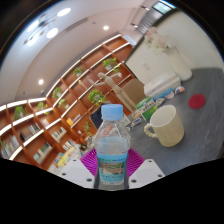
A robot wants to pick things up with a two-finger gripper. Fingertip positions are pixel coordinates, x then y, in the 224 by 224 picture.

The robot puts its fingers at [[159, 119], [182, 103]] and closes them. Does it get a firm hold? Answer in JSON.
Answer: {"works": false, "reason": "finger_hits_object"}

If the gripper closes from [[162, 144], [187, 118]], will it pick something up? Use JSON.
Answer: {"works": false, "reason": "slips"}

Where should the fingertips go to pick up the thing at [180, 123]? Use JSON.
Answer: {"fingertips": [[152, 131], [180, 114]]}

